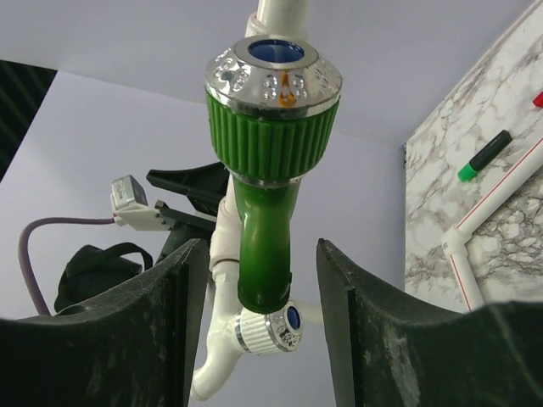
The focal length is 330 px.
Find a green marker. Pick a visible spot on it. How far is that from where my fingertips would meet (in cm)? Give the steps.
Where the fingertips would meet: at (261, 249), depth ≈ 14.9 cm
Green marker: at (498, 143), depth ≈ 51.6 cm
Ahead = object depth - fingertip depth = 51.6 - 14.9 = 36.7 cm
Right of the fingertips ≈ 35.7 cm
Down from the fingertips ≈ -11.7 cm
Straight-line distance = sqrt(ahead^2 + right^2 + down^2) = sqrt(36.7^2 + 35.7^2 + (-11.7)^2) = 52.5 cm
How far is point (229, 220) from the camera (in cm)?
27.5
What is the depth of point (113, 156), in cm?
78.0
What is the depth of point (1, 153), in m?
2.54
